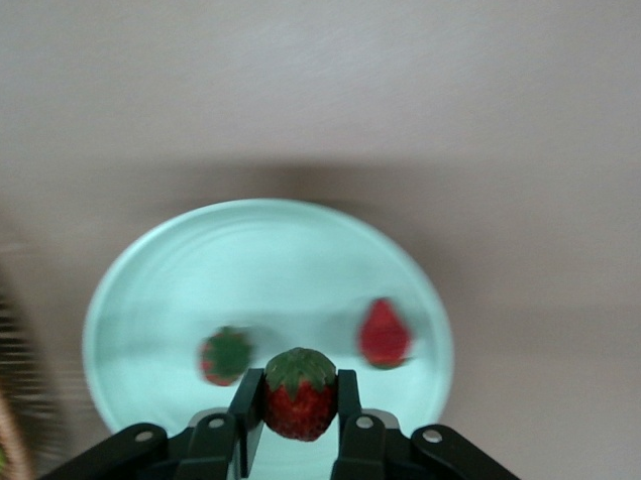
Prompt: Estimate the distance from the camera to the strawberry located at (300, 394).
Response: 137 mm

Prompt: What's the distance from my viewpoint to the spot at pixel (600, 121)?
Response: 199 mm

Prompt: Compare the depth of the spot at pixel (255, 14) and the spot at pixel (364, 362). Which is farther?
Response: the spot at pixel (364, 362)

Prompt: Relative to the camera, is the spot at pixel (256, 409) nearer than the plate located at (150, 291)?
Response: yes

